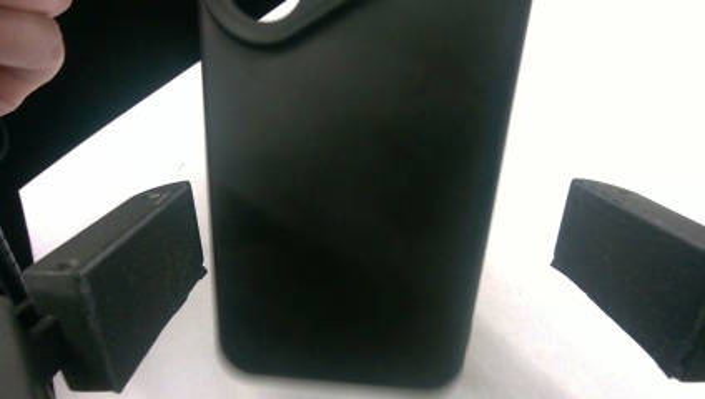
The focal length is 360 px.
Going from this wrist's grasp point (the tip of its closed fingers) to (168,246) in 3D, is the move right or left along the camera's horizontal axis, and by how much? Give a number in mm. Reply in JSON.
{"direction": "left", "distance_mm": 47}

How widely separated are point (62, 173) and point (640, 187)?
45.0cm

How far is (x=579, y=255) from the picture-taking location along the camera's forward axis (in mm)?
84

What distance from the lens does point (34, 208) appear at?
12.70 inches

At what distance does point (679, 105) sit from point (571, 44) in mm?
79

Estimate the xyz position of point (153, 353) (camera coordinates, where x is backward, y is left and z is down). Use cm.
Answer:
(-19.6, 10.8, 8.4)

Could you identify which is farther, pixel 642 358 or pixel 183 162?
pixel 183 162

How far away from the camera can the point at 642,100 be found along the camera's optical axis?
196mm

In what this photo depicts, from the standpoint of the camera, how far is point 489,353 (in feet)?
0.482

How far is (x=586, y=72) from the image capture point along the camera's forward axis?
0.725 ft

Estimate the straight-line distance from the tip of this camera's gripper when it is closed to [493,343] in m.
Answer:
0.081

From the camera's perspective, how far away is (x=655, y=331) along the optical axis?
6.9 cm

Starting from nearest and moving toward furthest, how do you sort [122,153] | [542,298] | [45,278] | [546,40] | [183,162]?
[45,278] < [542,298] < [546,40] < [183,162] < [122,153]

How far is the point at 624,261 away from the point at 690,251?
12 mm

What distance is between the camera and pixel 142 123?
354 millimetres

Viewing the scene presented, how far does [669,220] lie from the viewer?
68 millimetres

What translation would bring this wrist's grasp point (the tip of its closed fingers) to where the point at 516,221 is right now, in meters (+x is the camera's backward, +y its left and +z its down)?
(-0.064, -0.072, 0.005)

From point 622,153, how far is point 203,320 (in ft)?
0.778

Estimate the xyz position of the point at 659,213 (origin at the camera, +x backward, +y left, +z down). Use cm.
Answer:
(-7.0, -6.0, 0.3)

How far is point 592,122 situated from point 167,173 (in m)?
0.299

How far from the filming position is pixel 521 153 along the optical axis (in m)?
0.200

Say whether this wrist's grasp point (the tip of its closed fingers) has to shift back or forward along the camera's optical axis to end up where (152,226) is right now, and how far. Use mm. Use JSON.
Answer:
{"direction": "back", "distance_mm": 42}

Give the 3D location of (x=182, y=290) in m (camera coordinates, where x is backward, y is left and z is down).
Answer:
(-0.080, 0.038, 0.020)

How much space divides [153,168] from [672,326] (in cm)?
33.0

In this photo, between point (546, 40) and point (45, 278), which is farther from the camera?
point (546, 40)

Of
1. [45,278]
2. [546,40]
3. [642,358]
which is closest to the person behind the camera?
[45,278]

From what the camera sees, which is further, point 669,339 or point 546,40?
point 546,40
